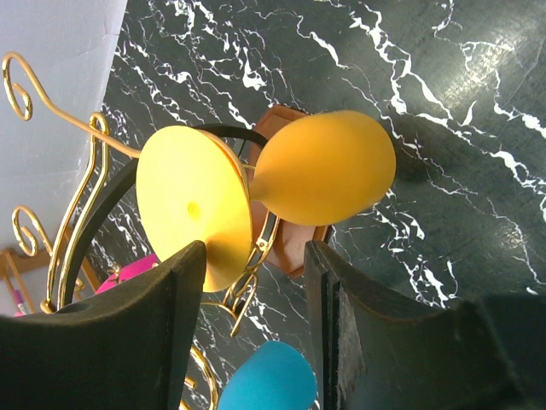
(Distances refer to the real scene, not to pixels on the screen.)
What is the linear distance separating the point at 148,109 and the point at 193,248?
1.715ft

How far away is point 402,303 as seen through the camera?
0.247ft

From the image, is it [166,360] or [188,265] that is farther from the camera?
[188,265]

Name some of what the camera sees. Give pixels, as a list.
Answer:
- yellow glass [320, 166]

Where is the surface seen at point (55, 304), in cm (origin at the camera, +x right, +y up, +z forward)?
(-14.5, -6.4, 22.1)

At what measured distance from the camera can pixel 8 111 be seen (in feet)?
1.934

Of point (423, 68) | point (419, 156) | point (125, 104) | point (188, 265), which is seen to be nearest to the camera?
point (188, 265)

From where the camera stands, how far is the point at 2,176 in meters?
0.682

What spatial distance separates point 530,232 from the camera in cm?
29.5

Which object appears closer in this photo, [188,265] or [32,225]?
[188,265]

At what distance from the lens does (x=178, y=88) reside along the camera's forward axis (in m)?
0.522

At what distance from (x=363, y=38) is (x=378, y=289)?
0.324 m

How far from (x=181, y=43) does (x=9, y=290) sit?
845mm

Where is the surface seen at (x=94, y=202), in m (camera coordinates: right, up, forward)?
(-0.116, 0.003, 0.215)

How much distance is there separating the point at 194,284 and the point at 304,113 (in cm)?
31.5

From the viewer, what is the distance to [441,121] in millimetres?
315

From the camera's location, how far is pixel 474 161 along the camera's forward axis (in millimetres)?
307

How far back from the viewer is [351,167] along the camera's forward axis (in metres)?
0.208
